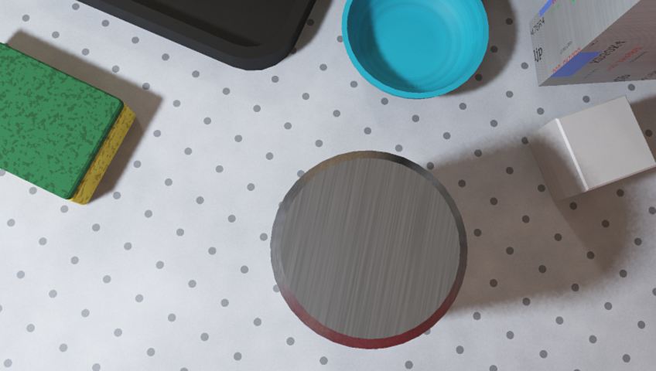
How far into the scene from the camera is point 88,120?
0.970 ft

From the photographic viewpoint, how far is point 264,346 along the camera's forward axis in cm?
30.6

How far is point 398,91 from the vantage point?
1.012 feet

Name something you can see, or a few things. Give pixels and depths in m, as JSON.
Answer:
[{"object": "bowl", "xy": [415, 43], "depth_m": 0.335}]

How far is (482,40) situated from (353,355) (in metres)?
0.19

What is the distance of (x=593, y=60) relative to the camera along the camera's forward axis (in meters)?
0.30

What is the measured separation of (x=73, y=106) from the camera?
297 millimetres

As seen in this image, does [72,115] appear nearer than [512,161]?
Yes

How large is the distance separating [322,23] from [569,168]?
16.2 centimetres

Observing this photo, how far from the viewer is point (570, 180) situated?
299 mm

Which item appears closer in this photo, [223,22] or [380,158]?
[380,158]

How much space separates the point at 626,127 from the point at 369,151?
0.16 metres

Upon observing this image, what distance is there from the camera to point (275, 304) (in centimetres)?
31.0

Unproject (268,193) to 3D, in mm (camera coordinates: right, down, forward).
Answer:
(-34, 5, 320)

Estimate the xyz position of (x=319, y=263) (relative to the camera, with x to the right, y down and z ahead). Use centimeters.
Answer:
(-0.3, 2.8, 20.6)

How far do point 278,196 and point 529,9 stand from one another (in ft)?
0.62

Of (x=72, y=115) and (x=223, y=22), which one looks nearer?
(x=72, y=115)

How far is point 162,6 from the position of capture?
334 mm
